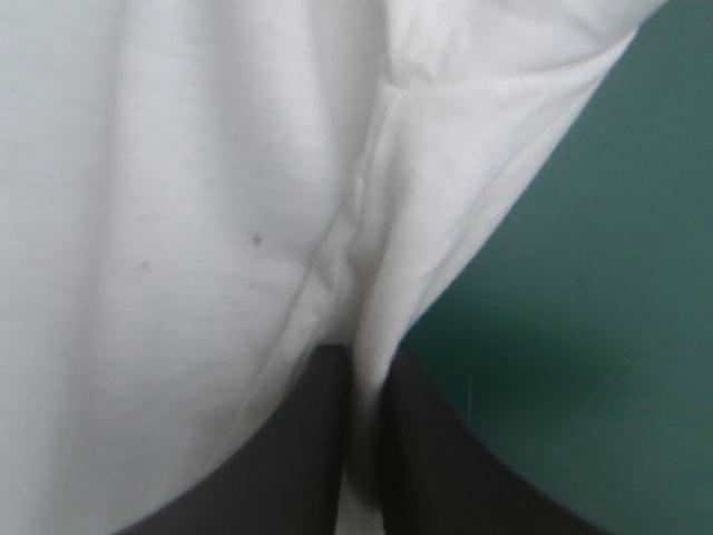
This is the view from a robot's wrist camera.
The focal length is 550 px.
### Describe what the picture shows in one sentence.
A close-up of white, folded fabric with a few small dark specks, against a dark green surface, with dark blurry shapes at the bottom that may be the gripper's fingertips.

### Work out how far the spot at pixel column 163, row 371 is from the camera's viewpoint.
The camera is 126 mm from the spot at pixel column 163, row 371.

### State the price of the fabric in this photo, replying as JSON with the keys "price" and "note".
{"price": null, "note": "The price can't be told from the photo."}

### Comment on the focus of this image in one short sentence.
The image is soft and blurry overall.

